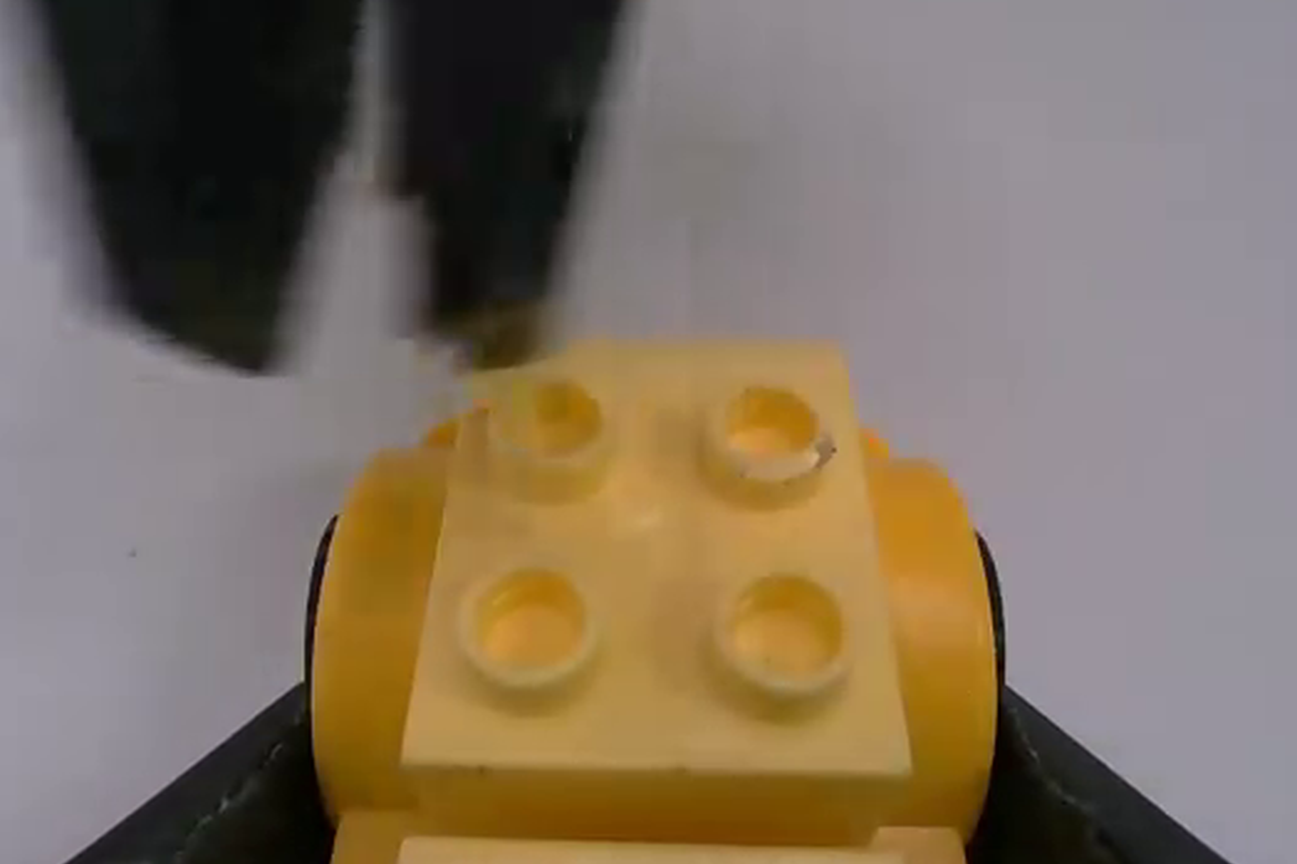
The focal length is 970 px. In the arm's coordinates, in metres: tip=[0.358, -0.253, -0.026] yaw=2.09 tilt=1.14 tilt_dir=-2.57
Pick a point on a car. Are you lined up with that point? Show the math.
Car: at (662, 714)
Spot straight below the gripper: (637, 738)
Gap right in the image ≈ 0.005 m
Gap up in the image ≈ -0.010 m (measured parallel to the ground, though from here the point appears above the landing spot)
Image right, in the arm's axes = (cos(yaw), sin(yaw)) = (cos(2.09), sin(2.09)) = (-0.496, 0.868)
Image up, in the arm's axes = (-sin(yaw), cos(yaw)) = (-0.868, -0.496)
Move = gap right · image right + gap up · image up = 0.005 · (-0.496, 0.868) + (-0.010) · (-0.868, -0.496) = (0.006, 0.009) m
Goal = tip + move = (0.358, -0.253) + (0.006, 0.009) = (0.364, -0.244) m
Length of the move = √(0.006² + 0.009²) = 0.011 m
Lined up (within 0.02 m)? 0.011 < 0.02, so yes
